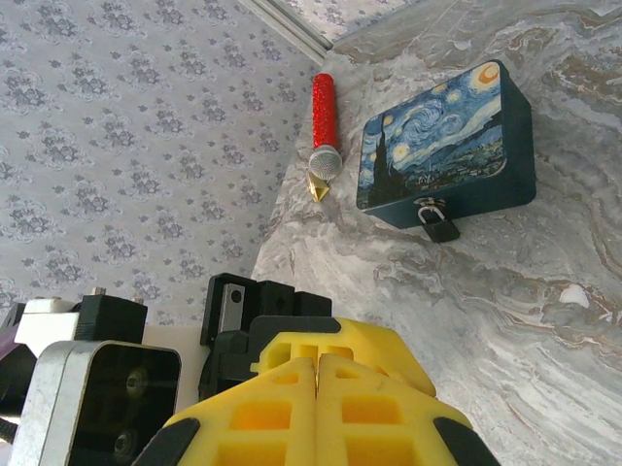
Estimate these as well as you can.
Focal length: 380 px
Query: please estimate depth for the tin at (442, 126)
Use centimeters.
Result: Roughly 38.4 cm from the viewpoint.
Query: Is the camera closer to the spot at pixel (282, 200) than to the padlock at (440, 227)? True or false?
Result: False.
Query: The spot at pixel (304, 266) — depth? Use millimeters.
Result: About 602 mm from the camera.
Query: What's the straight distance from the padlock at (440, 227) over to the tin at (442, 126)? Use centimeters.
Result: Approximately 10.5 cm.
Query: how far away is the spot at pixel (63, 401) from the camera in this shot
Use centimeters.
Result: That's 11.4 cm.
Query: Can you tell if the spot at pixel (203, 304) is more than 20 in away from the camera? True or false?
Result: True.
